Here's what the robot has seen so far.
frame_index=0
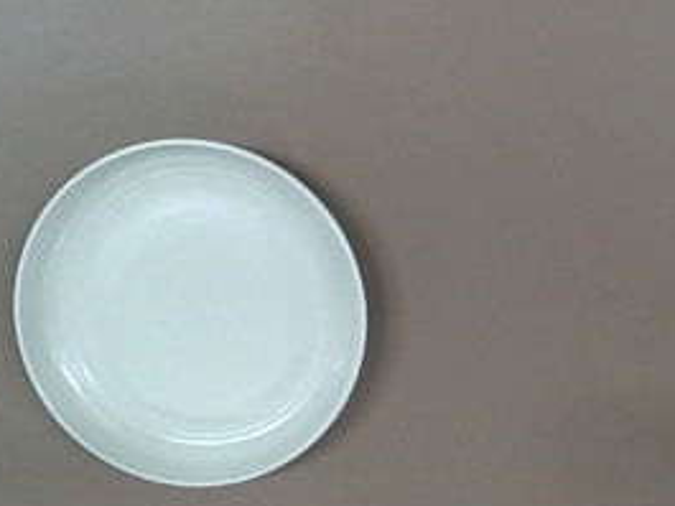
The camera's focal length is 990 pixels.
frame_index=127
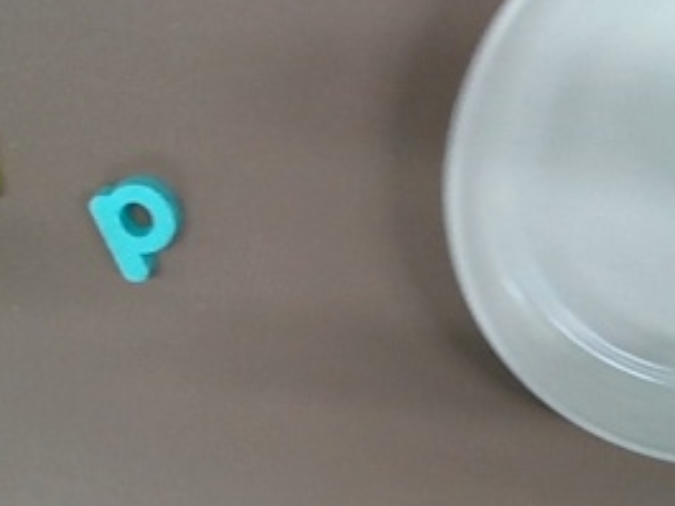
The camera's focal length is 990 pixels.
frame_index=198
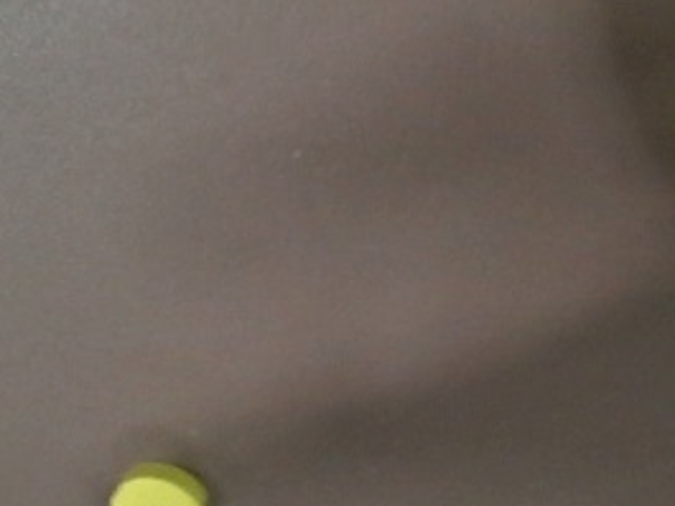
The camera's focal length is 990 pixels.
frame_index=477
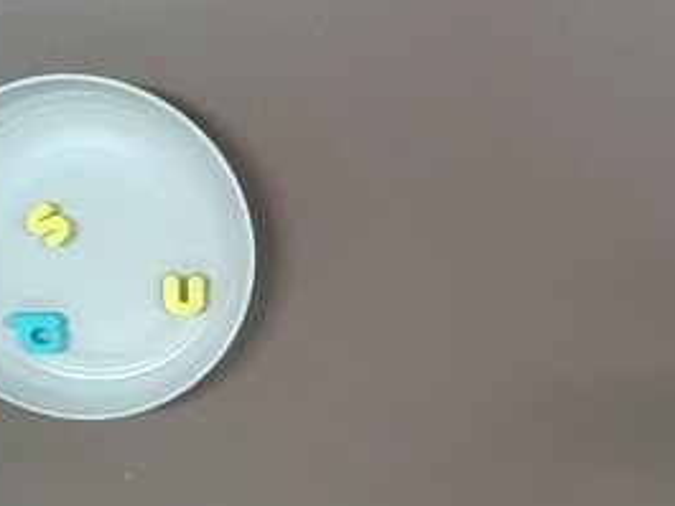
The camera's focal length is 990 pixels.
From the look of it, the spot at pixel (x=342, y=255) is fifty-eight centimetres from the camera.
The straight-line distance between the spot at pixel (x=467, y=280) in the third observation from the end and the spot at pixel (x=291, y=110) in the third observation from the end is eight centimetres.
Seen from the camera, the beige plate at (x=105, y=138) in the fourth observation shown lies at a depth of fifty-seven centimetres.
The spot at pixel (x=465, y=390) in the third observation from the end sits thirty-four centimetres from the camera.
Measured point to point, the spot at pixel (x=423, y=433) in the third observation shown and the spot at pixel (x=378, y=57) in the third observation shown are nine centimetres apart.
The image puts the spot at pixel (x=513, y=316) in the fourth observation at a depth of fifty-eight centimetres.
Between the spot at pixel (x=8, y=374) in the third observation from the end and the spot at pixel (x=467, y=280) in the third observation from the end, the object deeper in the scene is the spot at pixel (x=8, y=374) in the third observation from the end.
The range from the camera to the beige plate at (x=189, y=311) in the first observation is fifty-eight centimetres.
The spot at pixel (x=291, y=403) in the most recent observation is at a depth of sixty centimetres.
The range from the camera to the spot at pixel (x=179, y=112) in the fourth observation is fifty-four centimetres.
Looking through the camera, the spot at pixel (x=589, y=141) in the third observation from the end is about thirty centimetres away.
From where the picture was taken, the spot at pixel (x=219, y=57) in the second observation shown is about thirty centimetres away.
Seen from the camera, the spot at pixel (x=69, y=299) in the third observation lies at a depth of twenty-two centimetres.
